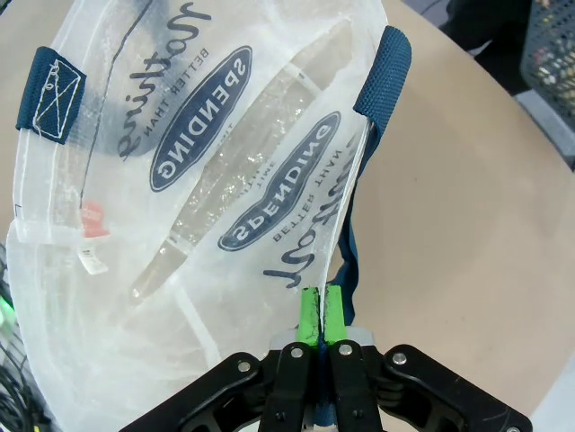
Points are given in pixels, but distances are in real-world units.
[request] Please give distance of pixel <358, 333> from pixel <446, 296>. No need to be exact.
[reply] approx 34 cm
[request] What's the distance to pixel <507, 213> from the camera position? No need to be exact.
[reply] Depth: 39 cm.
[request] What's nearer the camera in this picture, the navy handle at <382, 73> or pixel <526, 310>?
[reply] That would be the navy handle at <382, 73>.
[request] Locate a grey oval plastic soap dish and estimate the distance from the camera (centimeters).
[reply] I can't spot any grey oval plastic soap dish.
